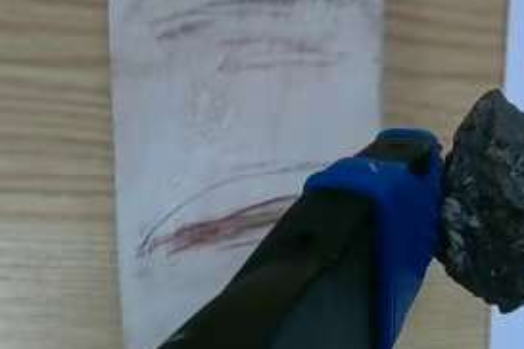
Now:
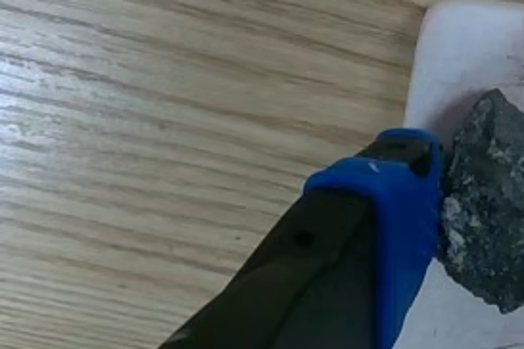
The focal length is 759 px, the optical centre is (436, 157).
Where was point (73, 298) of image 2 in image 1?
out of view
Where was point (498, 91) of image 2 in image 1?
moved
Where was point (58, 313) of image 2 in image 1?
out of view
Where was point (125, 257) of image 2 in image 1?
out of view
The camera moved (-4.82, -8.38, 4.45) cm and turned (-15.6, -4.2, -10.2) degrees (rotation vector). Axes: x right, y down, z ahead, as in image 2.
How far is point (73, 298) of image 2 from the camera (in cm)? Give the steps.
Same point in image 1: out of view, so can't triangulate
Depth by eye ≈ 15.5 cm
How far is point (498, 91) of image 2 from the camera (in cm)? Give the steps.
Same point in image 1: it moved, so can't triangulate
Depth by eye ≈ 11.7 cm
